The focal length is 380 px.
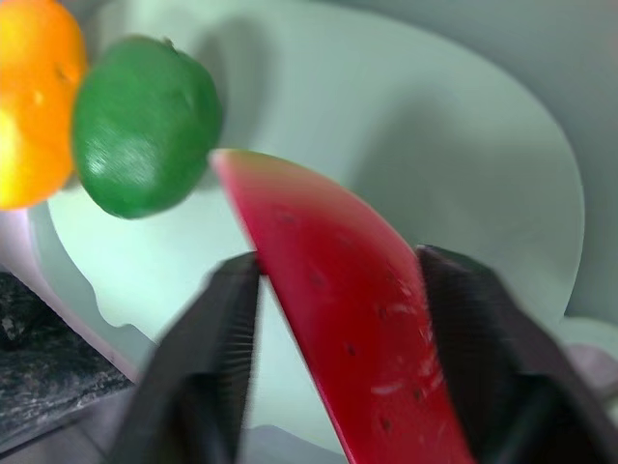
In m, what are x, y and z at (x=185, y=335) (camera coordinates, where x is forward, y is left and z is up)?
(0.068, 0.021, -0.019)

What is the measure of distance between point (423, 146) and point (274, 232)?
71 mm

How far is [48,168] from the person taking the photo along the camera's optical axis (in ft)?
0.63

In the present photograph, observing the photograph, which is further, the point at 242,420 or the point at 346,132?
the point at 346,132

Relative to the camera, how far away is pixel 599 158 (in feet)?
0.36

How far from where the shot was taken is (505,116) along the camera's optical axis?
4.74 inches

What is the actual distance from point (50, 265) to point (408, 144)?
241mm

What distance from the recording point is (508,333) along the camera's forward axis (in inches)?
2.55

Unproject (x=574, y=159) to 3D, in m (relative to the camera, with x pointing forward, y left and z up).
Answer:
(0.113, -0.081, 0.022)

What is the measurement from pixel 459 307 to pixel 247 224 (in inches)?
1.98

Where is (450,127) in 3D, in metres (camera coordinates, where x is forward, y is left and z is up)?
(0.128, -0.049, 0.035)

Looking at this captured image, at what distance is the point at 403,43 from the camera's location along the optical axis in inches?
5.26

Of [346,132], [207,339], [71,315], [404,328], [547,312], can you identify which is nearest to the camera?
[207,339]

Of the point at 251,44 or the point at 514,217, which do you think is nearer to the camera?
the point at 514,217

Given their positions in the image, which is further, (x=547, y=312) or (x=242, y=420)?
(x=547, y=312)

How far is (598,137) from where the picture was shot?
111 mm

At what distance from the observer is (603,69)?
4.31 inches

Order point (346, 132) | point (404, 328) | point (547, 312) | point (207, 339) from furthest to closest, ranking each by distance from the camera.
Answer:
1. point (346, 132)
2. point (547, 312)
3. point (404, 328)
4. point (207, 339)

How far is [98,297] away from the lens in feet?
0.74

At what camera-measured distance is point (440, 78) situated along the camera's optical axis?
0.13m

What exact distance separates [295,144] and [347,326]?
0.302 feet

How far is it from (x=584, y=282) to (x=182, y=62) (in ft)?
0.51
